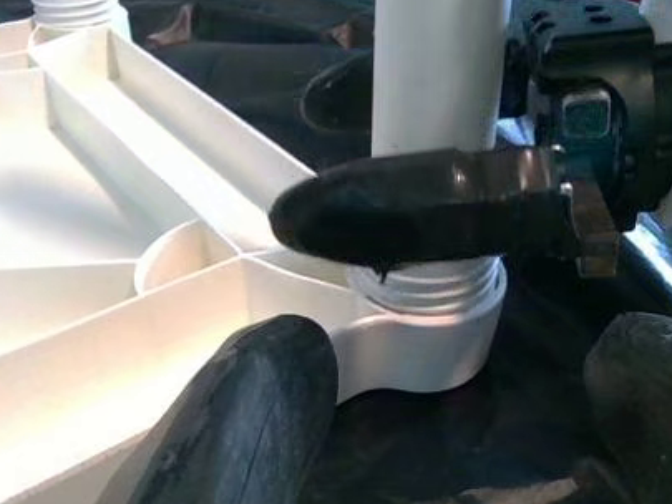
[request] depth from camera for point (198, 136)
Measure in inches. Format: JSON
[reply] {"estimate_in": 11.3}
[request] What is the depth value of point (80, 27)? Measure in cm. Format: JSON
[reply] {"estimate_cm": 38.1}
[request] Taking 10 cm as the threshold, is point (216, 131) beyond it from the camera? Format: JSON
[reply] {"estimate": true}
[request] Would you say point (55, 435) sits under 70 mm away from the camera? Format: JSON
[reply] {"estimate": false}
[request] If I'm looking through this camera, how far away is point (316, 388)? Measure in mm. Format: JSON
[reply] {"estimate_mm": 89}
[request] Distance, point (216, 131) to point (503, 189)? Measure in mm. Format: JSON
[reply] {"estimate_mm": 160}
